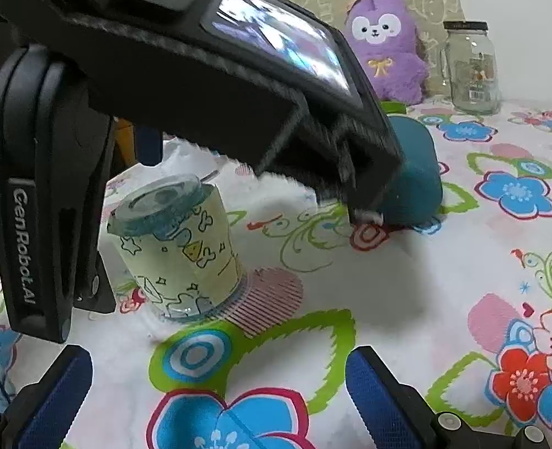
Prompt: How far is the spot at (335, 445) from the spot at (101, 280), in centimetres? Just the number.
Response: 11.8

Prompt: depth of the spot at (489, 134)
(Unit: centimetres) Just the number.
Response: 35.6

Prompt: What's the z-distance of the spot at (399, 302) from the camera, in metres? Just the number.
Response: 0.172

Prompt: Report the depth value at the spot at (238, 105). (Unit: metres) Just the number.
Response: 0.070

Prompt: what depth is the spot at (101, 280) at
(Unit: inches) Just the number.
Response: 5.0

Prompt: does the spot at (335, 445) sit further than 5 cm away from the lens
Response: Yes

